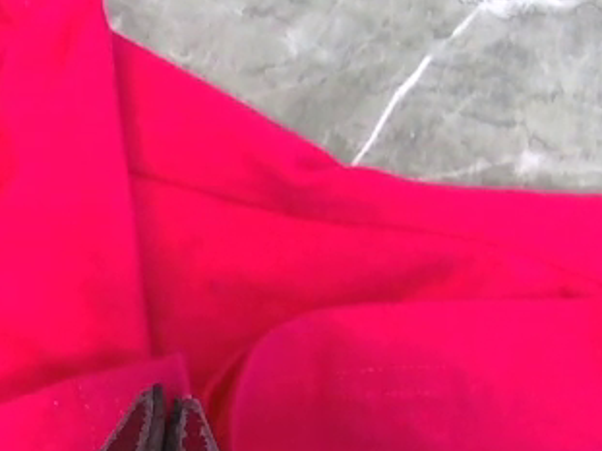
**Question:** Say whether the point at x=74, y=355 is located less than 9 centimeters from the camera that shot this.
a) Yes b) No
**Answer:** b) No

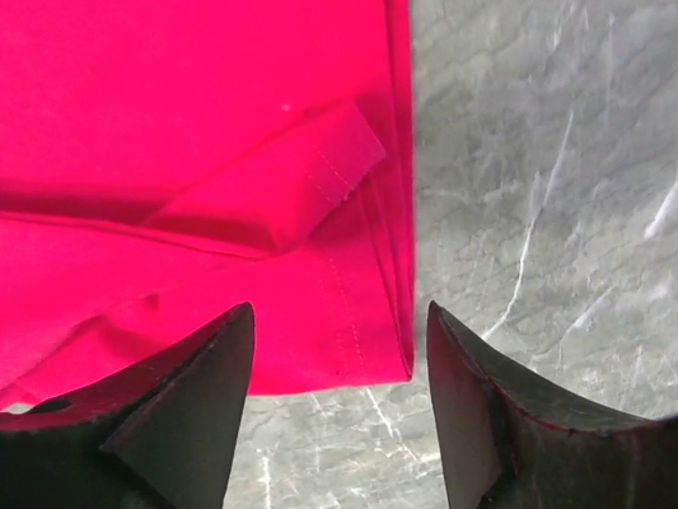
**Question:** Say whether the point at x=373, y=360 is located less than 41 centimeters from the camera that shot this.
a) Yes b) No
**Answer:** a) Yes

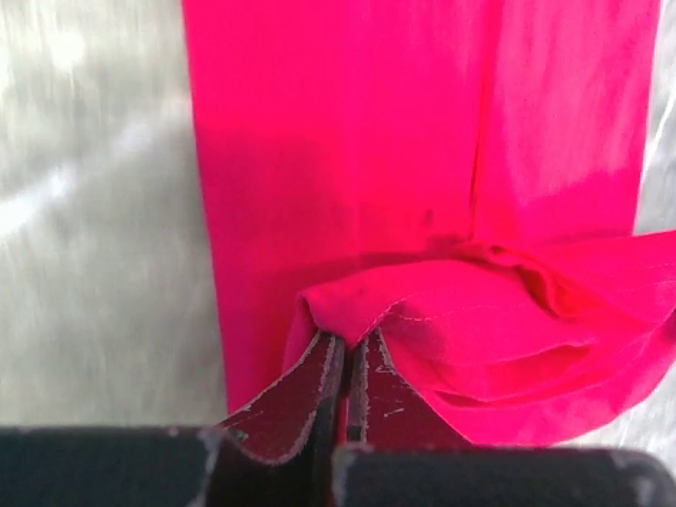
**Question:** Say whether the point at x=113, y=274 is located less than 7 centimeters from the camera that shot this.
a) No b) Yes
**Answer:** a) No

